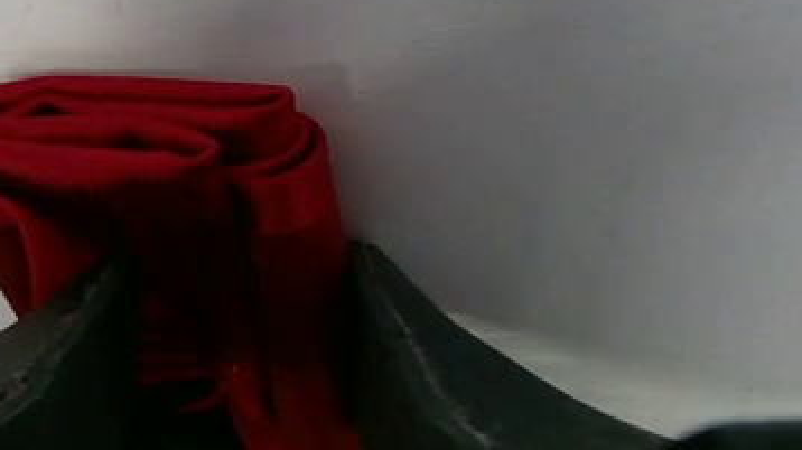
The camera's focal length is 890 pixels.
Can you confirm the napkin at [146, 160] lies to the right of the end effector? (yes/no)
no
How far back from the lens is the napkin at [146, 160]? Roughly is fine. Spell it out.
five inches
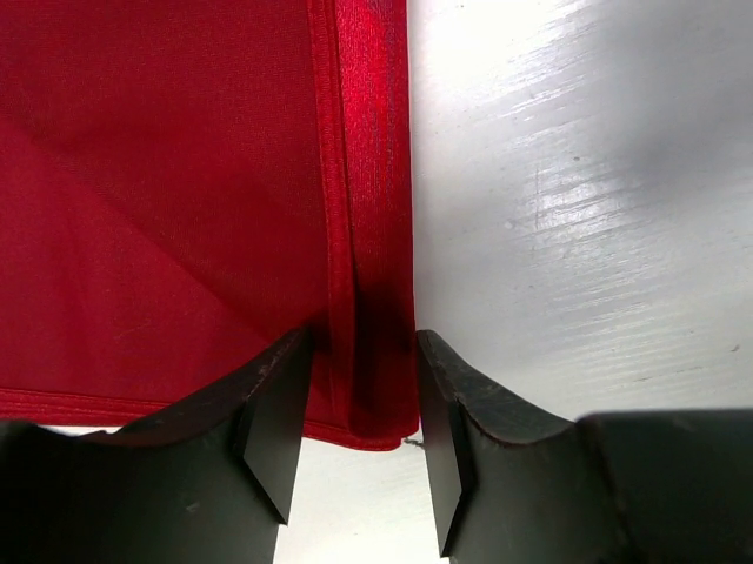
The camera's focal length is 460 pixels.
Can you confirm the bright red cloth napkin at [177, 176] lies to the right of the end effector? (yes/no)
no
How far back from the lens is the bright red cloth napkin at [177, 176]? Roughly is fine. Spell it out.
six inches
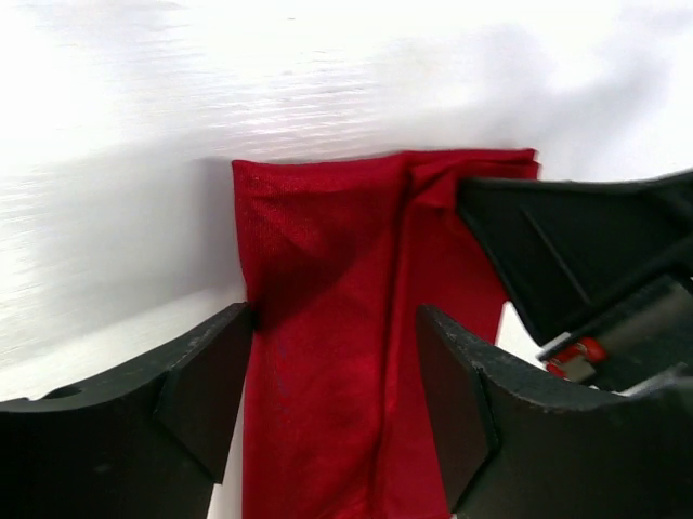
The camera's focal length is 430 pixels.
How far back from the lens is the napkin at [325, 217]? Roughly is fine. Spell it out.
seven inches
